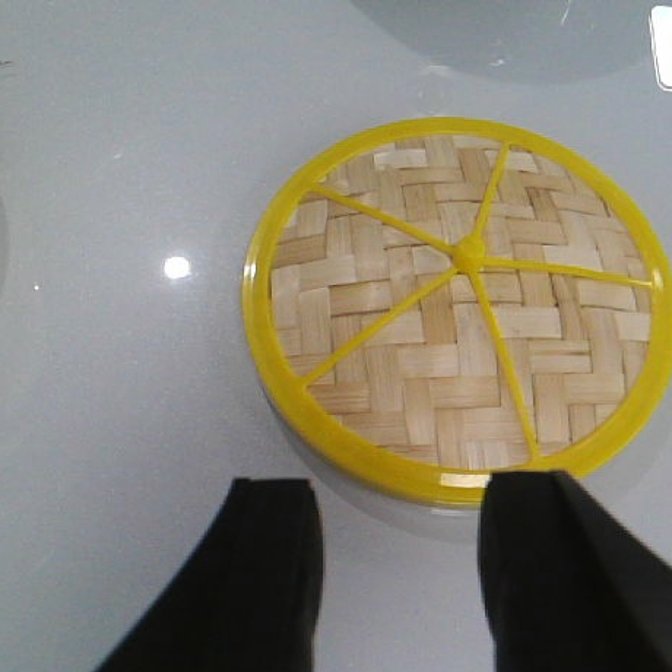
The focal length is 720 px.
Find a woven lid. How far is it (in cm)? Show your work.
Position in the image: (460, 303)
Opposite edges: (256, 361), (661, 252)
Size in pixels = √((661 - 256)² + (361 - 252)²) = 419 px
Actual size ≈ 21.9 cm
Depth = focal length · actual size / size in pixels = 720 · 21.9 / 419 = 37.6 cm
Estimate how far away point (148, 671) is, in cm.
7.2
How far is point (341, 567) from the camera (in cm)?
32.3
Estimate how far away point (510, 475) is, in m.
0.112
